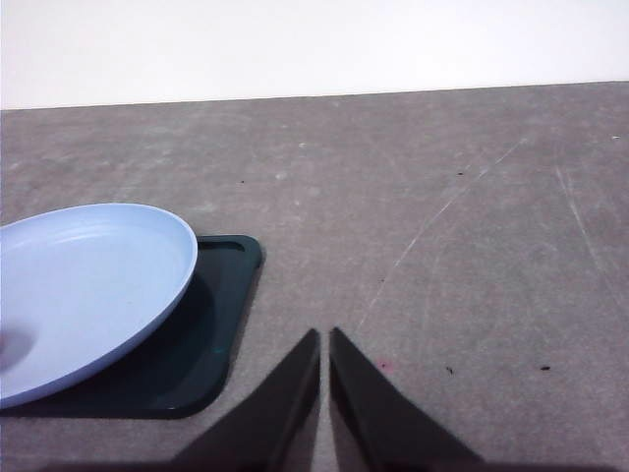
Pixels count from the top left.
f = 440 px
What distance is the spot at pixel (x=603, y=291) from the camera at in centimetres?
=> 30.2
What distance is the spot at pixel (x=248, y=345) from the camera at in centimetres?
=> 28.1
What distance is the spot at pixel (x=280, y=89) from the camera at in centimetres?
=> 71.3
